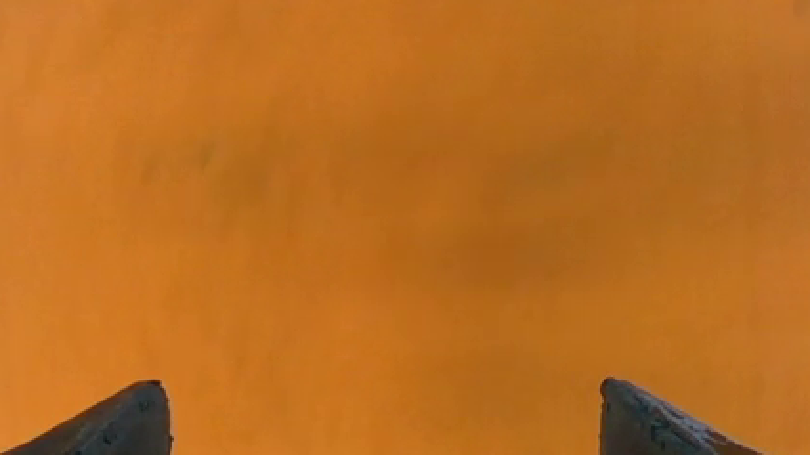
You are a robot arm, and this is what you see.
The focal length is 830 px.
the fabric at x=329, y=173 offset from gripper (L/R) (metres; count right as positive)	-0.013
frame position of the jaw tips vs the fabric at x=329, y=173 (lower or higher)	lower
